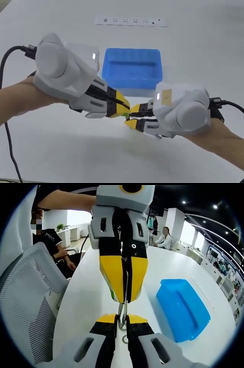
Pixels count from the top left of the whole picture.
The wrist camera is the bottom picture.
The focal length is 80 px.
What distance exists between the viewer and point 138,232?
88mm

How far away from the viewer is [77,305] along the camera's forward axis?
161 mm

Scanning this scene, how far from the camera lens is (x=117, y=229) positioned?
0.084m

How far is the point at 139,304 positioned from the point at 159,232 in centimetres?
257.6

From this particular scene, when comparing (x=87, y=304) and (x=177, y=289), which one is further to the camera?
(x=177, y=289)

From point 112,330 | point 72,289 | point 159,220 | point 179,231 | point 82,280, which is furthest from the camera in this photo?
point 159,220

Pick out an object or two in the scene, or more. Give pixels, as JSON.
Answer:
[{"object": "tweezers", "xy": [122, 311]}]

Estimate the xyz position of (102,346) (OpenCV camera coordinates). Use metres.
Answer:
(-0.014, 0.049, 0.041)

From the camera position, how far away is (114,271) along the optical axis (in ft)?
0.239

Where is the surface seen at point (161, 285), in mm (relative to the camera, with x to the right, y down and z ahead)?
(100, 19, 187)

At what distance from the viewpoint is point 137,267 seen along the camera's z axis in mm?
80

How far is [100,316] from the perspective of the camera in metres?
0.153

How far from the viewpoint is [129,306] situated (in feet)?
0.594

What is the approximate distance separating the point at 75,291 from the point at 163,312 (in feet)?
0.782

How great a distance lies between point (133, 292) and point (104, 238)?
0.204 ft

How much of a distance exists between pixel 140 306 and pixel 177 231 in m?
4.558

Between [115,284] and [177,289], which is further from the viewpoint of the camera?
[177,289]

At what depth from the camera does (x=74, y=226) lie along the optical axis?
3.125 meters
